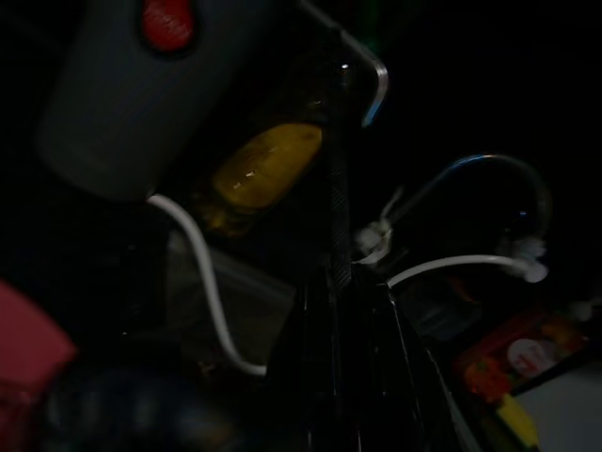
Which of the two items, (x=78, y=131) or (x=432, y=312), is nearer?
(x=78, y=131)

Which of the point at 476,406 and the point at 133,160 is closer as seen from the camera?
the point at 133,160

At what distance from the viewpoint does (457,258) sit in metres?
0.490

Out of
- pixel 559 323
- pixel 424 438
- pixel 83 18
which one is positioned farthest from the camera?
pixel 559 323

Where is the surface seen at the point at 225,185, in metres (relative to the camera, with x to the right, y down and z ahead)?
(-0.091, -0.042, 0.437)

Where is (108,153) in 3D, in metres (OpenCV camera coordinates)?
(-0.157, -0.055, 0.307)

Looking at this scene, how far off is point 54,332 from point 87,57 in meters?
0.188

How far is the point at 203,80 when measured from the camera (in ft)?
0.972

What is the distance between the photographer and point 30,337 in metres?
0.199

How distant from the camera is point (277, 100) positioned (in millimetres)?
391

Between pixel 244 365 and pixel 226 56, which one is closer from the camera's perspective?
pixel 226 56

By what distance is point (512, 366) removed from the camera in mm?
650

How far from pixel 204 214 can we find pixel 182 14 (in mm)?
233

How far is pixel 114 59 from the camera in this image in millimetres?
267

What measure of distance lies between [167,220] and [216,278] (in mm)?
91

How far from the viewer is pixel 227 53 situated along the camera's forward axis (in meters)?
0.289

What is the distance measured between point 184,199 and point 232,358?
0.195 m

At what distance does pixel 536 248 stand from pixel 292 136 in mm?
352

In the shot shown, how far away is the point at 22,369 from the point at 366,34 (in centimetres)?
35.4

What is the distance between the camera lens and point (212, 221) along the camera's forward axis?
0.450 meters

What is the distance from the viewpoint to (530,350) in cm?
63.7

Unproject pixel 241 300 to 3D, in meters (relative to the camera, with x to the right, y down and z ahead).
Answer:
(-0.078, 0.095, 0.469)

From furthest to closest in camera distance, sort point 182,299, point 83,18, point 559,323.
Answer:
point 559,323 → point 182,299 → point 83,18
